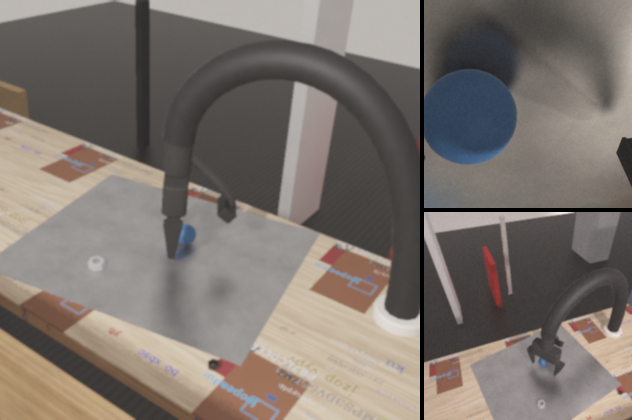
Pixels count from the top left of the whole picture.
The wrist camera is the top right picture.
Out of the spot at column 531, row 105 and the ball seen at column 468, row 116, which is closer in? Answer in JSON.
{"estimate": "ball seen at column 468, row 116"}
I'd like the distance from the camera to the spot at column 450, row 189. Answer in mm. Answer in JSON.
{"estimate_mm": 172}
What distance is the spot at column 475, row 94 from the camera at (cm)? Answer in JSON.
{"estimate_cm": 7.5}
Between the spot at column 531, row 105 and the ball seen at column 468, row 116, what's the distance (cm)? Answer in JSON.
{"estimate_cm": 4.8}
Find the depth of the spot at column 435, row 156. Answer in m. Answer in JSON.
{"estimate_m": 0.144}
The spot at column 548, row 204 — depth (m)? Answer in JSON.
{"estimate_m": 0.190}
